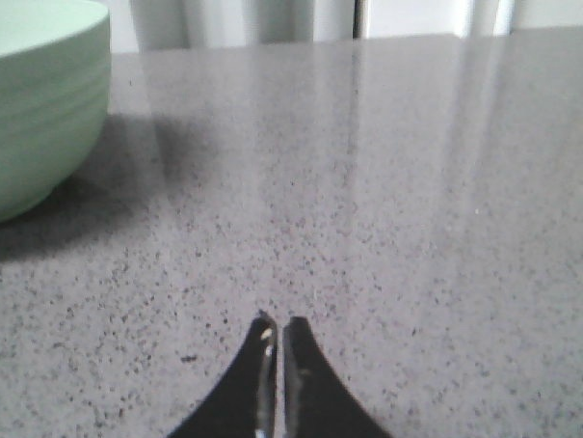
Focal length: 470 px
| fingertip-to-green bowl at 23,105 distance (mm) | 169 |
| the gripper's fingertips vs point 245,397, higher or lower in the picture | higher |
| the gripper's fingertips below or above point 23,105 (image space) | below |
